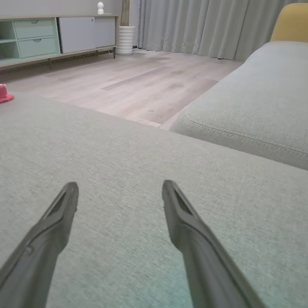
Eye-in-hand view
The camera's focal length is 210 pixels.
Question: Along the viewing direction, how far away is the surface at [199, 20]?
Answer: 3372 mm

Question: The surface at [152, 262] further away than the surface at [284, 210]? Write 1 for yes and 0 for no.
Answer: 0

Question: which is nearer, the surface at [23, 79] or the surface at [112, 288]
Answer: the surface at [112, 288]

Question: The surface at [302, 115] is how far from the camera?
Answer: 477 mm

